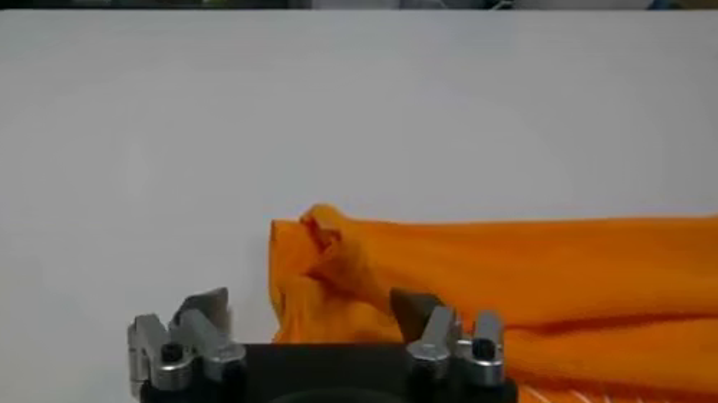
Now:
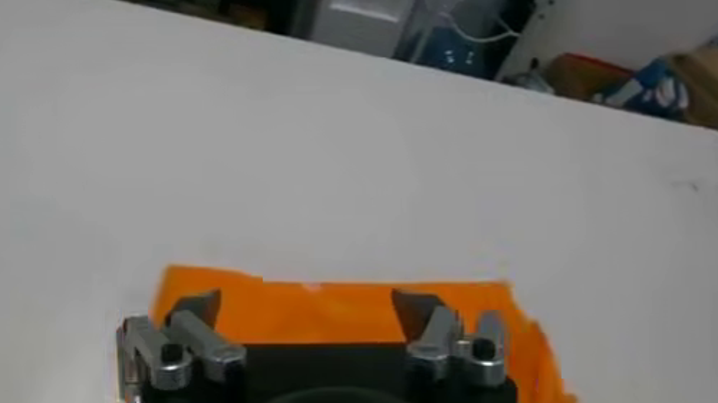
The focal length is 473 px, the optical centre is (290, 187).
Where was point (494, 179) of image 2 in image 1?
[543, 84]
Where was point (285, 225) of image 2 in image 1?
[336, 155]
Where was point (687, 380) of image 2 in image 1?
out of view
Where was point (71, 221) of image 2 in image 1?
[110, 187]
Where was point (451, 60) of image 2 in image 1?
hidden
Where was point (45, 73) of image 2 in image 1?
[58, 75]
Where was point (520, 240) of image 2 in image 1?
[592, 129]
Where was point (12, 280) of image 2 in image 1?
[58, 247]
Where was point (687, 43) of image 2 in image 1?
out of view
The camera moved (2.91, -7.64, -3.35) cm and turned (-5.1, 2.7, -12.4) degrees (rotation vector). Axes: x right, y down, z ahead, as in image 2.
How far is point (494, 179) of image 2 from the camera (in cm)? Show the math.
Match in image 1: (543, 84)
Lens distortion: small
Corrected for the turn = (543, 84) rotated by (5.1, -2.7, 12.4) degrees = (540, 97)
Disparity in y = 97 - 179 = -82 px
Pixels from centre = 97 - 187 = -90 px
Depth = (focal length * move down - pixels from centre * move ahead) / disparity = (473 * (-7.64) - (-90) * (-3.35)) / (-82) = (-3613.72 - 301.5) / (-82) = -3915.22 / (-82) = 47.7 cm
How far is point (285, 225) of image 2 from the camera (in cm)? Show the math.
Match in image 1: (336, 155)
Lens distortion: small
Corrected for the turn = (336, 155) rotated by (5.1, -2.7, 12.4) degrees = (324, 121)
Disparity in y = 121 - 225 = -104 px
Pixels from centre = 121 - 187 = -66 px
Depth = (focal length * move down - pixels from centre * move ahead) / disparity = (473 * (-7.64) - (-66) * (-3.35)) / (-104) = (-3613.72 - 221.1) / (-104) = -3834.82 / (-104) = 36.9 cm
